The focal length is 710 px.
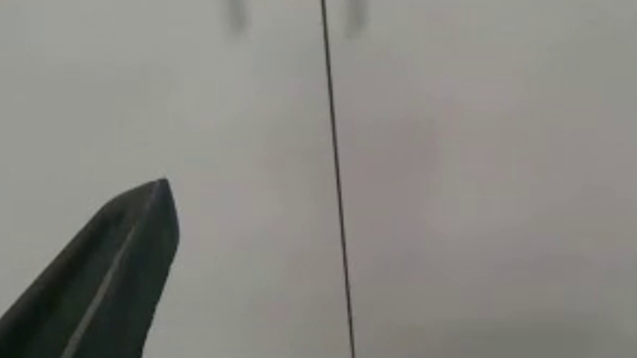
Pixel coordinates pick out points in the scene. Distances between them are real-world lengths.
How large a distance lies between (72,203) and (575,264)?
415 mm

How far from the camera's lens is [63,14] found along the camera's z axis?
473mm

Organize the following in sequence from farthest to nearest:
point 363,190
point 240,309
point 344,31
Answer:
point 240,309 > point 363,190 > point 344,31

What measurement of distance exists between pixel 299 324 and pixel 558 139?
11.35 inches

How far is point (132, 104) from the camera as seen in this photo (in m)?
0.510

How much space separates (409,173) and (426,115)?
52mm

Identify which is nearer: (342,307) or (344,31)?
(344,31)

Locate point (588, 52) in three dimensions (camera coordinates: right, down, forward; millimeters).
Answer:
(181, -85, 461)

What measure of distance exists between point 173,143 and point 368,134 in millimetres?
142

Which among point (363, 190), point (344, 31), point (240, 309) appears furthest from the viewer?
point (240, 309)

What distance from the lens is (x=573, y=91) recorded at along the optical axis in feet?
1.573

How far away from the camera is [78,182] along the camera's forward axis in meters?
0.556

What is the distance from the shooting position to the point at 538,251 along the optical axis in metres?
0.571

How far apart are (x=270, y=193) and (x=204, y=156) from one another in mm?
58

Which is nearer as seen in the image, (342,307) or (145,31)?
(145,31)

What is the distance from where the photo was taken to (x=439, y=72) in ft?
1.566

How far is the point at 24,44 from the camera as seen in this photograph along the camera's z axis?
1.602 ft

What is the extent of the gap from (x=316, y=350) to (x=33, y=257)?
26.1 centimetres

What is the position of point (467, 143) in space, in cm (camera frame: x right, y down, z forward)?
(11.0, -2.6, 51.1)

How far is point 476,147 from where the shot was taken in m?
0.513

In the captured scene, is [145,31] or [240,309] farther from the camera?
[240,309]

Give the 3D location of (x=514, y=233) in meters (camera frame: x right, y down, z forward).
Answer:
(0.161, 0.045, 0.561)

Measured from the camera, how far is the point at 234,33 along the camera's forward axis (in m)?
0.471
